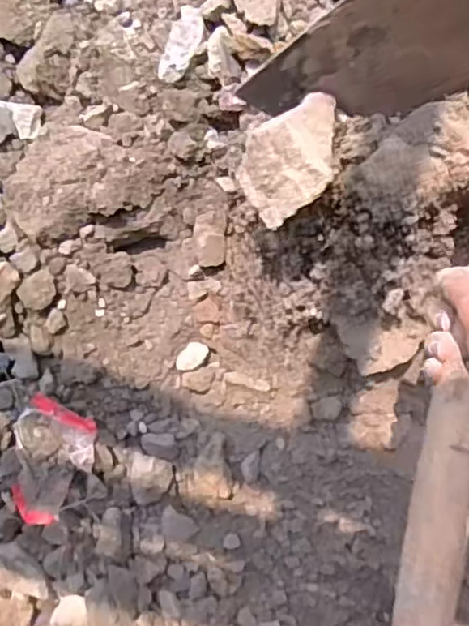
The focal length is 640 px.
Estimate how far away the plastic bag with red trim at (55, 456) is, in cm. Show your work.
Opposite edges: (43, 394), (43, 525)
True size ≈ 15.3 cm
Size in the image = 525 - 394 = 131 px
Distance = focal length × true size / size in the image = 640 × 15.3 / 131 = 74.7 cm
